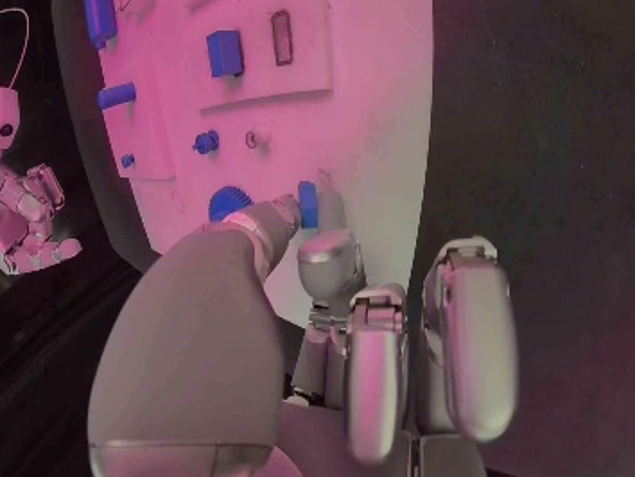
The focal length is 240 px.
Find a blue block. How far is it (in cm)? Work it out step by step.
Location: (225, 47)
Edges: (222, 30), (227, 73)
Apparent span = sqrt((227 - 222)^2 + (73 - 30)^2) = 43 px
True span ≈ 2.2 cm
Depth = focal length * true span / apparent span = 240 * 2.2 / 43 = 12.3 cm
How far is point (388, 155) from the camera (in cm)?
12.0
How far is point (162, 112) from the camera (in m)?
0.210
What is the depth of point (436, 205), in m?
0.115
